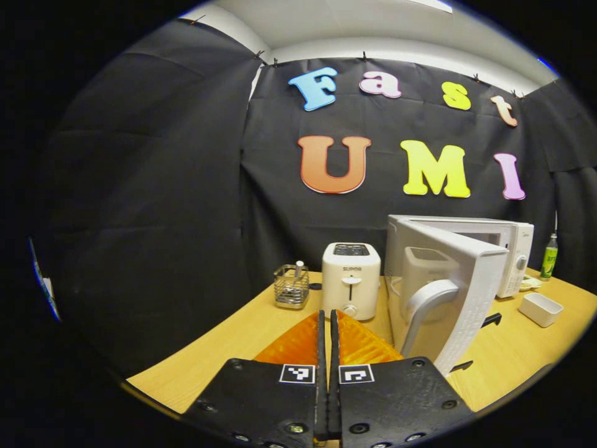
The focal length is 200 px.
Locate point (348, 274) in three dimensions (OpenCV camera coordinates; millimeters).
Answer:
(98, 116, 376)

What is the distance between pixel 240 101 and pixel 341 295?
1028 mm

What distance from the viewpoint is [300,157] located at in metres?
0.848

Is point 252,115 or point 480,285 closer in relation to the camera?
point 480,285

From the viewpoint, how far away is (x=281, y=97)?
85.5 centimetres

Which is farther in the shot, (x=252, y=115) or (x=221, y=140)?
(x=252, y=115)

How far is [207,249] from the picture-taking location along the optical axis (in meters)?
0.735

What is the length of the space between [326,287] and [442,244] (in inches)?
11.51

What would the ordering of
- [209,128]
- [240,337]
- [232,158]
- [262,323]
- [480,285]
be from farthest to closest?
1. [232,158]
2. [209,128]
3. [262,323]
4. [240,337]
5. [480,285]

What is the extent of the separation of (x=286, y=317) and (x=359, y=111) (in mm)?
1000

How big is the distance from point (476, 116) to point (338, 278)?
1265mm

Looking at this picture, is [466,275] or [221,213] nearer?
[466,275]

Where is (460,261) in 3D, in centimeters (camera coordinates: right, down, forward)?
(11.7, 3.1, 10.8)

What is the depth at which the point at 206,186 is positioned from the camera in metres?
0.721

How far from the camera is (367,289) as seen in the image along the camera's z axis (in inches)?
14.63

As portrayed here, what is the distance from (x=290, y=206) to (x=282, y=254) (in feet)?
0.806

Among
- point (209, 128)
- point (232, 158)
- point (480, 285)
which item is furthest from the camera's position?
point (232, 158)

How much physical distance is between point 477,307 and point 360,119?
3.184 ft

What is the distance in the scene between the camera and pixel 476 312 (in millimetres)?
85

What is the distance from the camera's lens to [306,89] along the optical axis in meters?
0.837

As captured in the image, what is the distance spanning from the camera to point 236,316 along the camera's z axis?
0.397m

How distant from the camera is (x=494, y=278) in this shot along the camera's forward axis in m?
0.081

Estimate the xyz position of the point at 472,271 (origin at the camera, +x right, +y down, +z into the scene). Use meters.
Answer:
(0.110, 0.035, 0.087)
